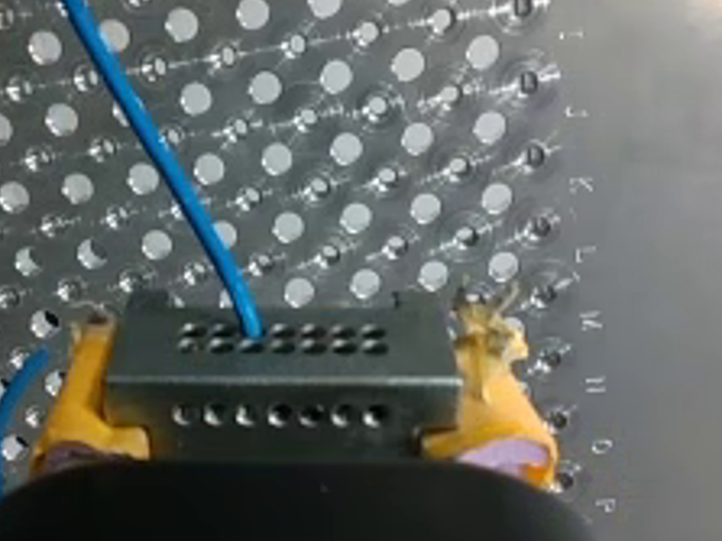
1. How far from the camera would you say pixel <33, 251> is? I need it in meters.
It's roughly 0.291 meters from the lens.
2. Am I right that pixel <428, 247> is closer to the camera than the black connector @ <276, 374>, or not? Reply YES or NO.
NO
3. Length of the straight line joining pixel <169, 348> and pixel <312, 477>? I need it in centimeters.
Somewhere around 4.2 centimeters.
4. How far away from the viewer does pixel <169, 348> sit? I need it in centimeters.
12.2 centimeters, roughly.
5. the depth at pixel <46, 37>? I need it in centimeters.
About 27.2 centimeters from the camera.
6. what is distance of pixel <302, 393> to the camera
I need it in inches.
Depth: 4.6 inches.
